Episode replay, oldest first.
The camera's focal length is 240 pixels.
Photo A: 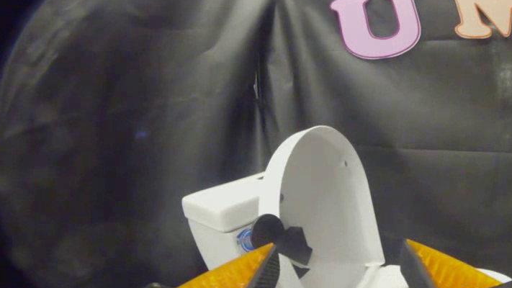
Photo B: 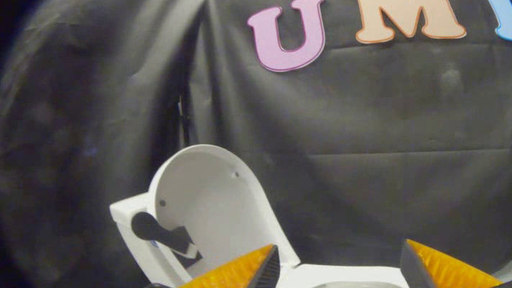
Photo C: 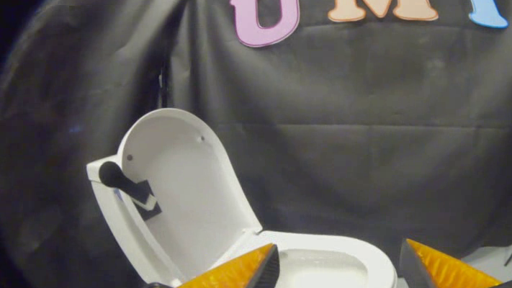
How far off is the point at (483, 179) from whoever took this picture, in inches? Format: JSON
{"value_in": 18.9}

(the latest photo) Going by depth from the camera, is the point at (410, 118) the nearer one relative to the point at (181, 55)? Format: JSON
{"value": true}

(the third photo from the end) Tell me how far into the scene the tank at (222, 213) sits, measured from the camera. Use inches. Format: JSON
{"value_in": 11.5}

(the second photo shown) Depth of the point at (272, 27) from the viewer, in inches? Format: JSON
{"value_in": 31.1}

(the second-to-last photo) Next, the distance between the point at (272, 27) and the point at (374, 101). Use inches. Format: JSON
{"value_in": 19.5}

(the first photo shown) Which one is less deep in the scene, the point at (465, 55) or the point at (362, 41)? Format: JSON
{"value": "point at (465, 55)"}

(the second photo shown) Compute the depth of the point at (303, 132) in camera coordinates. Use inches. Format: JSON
{"value_in": 30.3}

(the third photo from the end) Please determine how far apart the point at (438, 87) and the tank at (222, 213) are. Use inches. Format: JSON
{"value_in": 26.1}

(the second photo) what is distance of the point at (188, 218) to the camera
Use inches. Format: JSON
{"value_in": 15.5}

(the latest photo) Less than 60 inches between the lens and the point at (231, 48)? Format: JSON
{"value": true}

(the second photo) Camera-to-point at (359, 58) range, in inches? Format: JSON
{"value_in": 24.9}

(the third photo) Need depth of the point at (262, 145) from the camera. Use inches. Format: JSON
{"value_in": 34.1}

